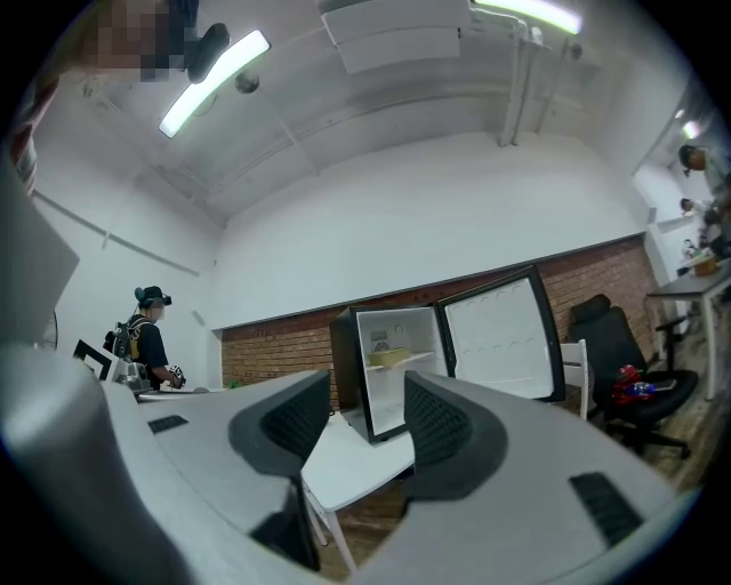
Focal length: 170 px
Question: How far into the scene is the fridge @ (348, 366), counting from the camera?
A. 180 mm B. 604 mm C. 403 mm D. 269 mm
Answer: B

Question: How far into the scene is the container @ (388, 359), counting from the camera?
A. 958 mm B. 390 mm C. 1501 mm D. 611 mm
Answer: D

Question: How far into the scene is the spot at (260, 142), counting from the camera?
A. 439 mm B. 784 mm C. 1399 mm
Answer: C

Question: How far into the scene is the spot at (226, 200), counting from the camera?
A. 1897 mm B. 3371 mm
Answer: A

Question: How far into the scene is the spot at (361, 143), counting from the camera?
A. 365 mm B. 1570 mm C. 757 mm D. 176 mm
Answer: B

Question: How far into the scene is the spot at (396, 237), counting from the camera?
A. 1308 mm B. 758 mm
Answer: A

